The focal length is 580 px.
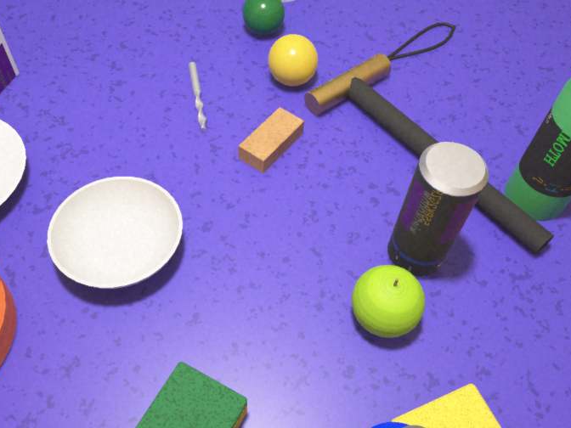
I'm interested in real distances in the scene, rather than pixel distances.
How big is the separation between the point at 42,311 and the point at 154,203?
13.6cm

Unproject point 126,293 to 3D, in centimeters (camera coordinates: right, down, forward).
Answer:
(-14.2, 7.1, 51.7)

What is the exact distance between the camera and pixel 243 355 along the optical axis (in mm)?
490

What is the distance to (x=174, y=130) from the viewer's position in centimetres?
62.9

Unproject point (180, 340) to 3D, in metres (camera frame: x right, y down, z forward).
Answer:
(-0.089, 0.108, 0.495)

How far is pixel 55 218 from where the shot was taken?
518 mm

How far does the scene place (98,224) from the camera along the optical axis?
55.0 cm

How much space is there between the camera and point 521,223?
1.815 ft

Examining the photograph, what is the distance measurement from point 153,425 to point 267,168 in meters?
0.278

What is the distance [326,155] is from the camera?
0.620 metres

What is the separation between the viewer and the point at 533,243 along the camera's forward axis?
21.55 inches

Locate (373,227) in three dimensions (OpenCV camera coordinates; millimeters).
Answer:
(86, 13, 571)

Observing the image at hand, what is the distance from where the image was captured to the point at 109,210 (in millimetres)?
554

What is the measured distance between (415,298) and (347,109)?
0.266 metres

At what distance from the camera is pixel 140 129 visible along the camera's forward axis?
62.8cm
